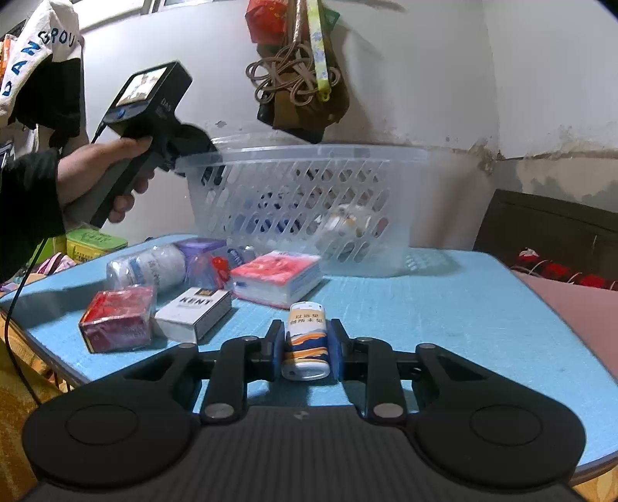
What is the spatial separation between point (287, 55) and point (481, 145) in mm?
893

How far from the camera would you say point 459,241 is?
44.71 inches

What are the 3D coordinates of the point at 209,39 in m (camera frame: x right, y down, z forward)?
(-0.382, -0.874, 0.866)

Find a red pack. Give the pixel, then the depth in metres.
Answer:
(117,318), 0.143 metres

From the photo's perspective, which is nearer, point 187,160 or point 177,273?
point 177,273

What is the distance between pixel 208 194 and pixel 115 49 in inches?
49.72

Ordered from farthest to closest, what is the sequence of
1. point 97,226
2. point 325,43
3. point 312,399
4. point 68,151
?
point 68,151 > point 325,43 > point 97,226 > point 312,399

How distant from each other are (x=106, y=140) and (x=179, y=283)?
112.6cm

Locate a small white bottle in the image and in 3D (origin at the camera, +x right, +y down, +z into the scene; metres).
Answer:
[306,340], at (0.001, 0.036, 0.123)

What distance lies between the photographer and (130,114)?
21.1 cm

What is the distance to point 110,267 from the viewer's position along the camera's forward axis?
0.200 meters

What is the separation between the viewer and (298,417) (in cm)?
5.5

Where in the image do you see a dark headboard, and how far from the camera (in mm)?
[548,228], 713 mm

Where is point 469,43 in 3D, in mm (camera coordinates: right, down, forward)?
(758, -986, 886)

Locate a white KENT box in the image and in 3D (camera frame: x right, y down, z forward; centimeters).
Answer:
(193, 313), at (-7.2, 3.6, 17.4)

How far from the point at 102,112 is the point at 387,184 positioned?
4.200 feet

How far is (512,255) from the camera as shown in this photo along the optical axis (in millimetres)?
868

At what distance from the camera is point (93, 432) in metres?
0.038

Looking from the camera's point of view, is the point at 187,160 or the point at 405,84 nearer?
the point at 187,160

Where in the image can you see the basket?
(301, 204)

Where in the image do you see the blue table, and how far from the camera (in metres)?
(444, 316), 0.199 metres

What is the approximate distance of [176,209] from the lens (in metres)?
1.042

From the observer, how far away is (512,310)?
19.8cm
